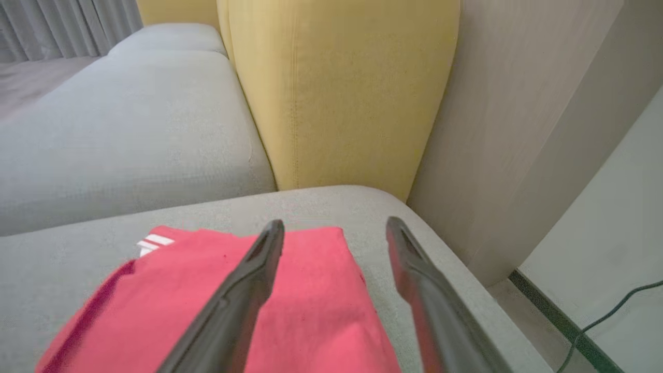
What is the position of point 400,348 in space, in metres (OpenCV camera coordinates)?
(0.055, 0.113, 0.203)

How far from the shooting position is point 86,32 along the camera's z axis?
238.1 centimetres

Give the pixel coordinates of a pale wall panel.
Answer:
(518, 129)

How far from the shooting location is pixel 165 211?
329 mm

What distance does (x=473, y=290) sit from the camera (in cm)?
26.4

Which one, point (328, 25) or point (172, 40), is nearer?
point (328, 25)

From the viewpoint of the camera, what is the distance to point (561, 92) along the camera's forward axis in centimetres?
31.8

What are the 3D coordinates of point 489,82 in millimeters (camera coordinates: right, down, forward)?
(254, -201, 404)

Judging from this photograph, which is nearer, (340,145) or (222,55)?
(340,145)

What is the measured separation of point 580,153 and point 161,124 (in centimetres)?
76.7

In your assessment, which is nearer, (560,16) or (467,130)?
(560,16)

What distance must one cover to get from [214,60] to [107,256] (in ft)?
3.443

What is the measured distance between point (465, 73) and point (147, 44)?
5.239 ft

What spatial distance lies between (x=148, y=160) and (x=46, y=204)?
6.07 inches

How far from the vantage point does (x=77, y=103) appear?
0.584m

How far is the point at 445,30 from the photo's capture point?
37.0 cm

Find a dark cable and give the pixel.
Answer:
[611, 311]

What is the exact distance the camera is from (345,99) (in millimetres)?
382

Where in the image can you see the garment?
[129,311]

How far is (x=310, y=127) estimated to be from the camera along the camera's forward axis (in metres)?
0.408
